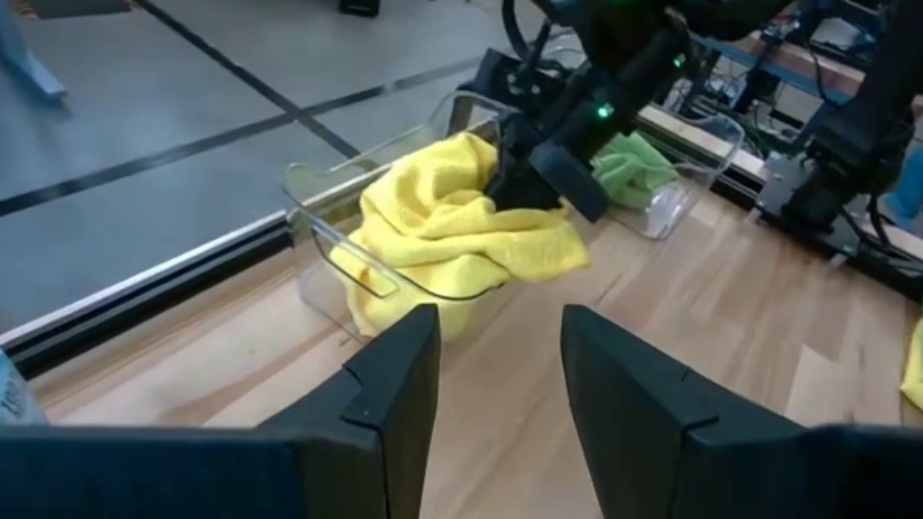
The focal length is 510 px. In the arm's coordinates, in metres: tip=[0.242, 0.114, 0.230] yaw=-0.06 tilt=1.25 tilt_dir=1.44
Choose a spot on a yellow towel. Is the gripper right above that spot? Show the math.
Yellow towel: pixel (459, 247)
Where the gripper would land: below the image
Gap right in the image ~ 0.012 m
Gap up in the image ~ 0.166 m
Image right, in the arm's axes = (cos(yaw), sin(yaw)) = (cos(-0.06), sin(-0.06)) = (0.998, -0.060)
Image up, in the arm's axes = (-sin(yaw), cos(yaw)) = (0.060, 0.998)
Move = gap right * image right + gap up * image up = 0.012 * (0.998, -0.060) + 0.166 * (0.060, 0.998) = (0.022, 0.165) m
Target = tip + move = (0.242, 0.114) + (0.022, 0.165) = (0.264, 0.279) m
Distance to move = sqrt(0.022**2 + 0.165**2) = 0.166 m
Lined up (within 0.02 m)? 0.166 >= 0.02, so no
